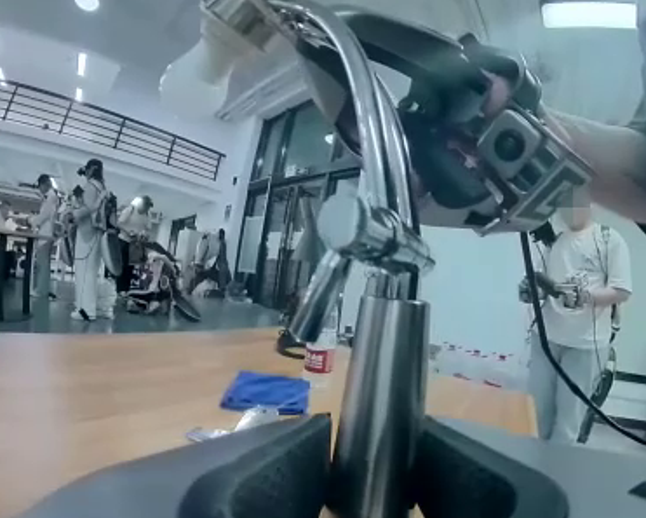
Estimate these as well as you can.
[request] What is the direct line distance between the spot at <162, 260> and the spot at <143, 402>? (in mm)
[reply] 3051 millimeters
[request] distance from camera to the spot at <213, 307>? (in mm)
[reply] 3918 millimeters
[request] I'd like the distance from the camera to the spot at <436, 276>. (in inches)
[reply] 107.6 inches
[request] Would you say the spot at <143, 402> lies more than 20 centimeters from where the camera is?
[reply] yes
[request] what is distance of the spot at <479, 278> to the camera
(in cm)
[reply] 242.7 centimeters
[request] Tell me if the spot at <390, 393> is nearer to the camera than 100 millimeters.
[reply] yes
